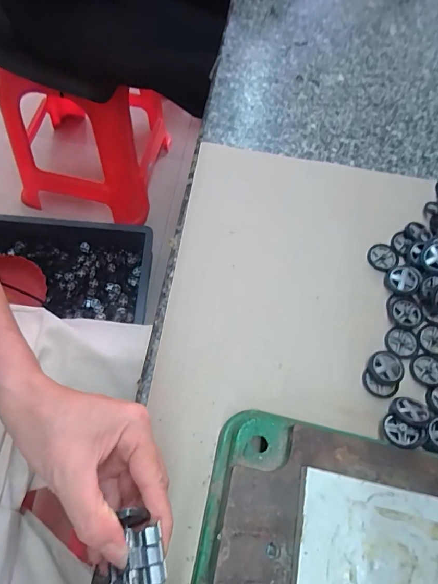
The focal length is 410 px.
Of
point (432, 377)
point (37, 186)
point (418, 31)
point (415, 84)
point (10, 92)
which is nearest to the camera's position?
point (432, 377)

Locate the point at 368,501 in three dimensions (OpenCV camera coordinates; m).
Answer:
(0.089, 0.127, 0.254)

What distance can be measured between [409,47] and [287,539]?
1.872ft

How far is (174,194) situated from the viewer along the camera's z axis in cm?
135.2

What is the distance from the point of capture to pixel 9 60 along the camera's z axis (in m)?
0.727

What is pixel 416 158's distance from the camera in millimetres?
454

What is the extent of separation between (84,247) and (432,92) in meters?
0.868

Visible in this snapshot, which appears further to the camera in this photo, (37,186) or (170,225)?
(170,225)

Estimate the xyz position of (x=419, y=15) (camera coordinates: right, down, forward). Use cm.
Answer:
(26.2, -36.9, 56.6)

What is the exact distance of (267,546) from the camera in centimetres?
24.8

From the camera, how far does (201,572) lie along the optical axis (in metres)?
0.260

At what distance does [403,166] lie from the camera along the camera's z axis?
44.8 centimetres

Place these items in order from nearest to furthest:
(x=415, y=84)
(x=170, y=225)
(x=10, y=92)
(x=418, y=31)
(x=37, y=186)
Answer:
(x=415, y=84)
(x=418, y=31)
(x=10, y=92)
(x=37, y=186)
(x=170, y=225)

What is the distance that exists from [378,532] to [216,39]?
2.429ft

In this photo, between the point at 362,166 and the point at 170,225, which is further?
the point at 170,225

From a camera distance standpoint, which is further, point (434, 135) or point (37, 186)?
point (37, 186)

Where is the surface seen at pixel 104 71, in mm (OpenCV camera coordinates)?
(-211, -398, 714)

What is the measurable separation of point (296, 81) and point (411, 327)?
0.311m

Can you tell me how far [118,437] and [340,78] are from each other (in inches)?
18.42

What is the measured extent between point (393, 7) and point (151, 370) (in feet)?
1.907

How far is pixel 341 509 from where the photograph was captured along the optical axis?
251 mm

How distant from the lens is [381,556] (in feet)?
0.798

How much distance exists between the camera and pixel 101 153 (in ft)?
3.145
